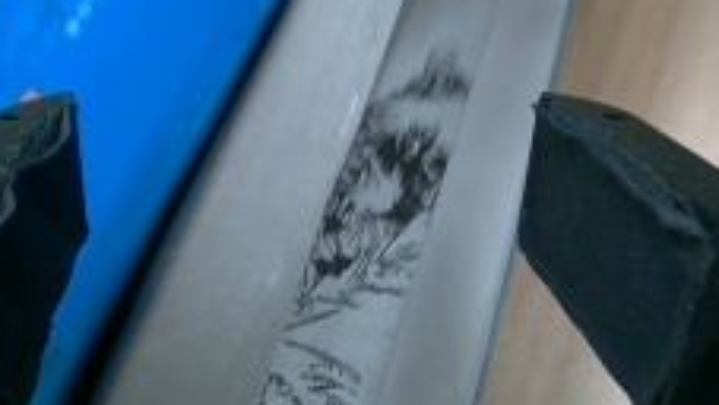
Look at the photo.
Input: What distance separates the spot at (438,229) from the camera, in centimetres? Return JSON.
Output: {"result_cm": 17}
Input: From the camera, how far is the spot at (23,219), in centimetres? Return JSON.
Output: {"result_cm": 7}
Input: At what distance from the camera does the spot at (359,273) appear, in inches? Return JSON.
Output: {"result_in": 7}
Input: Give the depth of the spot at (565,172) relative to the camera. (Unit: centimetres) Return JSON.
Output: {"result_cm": 10}
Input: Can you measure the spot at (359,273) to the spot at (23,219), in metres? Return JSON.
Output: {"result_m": 0.10}
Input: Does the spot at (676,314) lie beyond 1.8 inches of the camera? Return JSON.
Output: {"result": true}
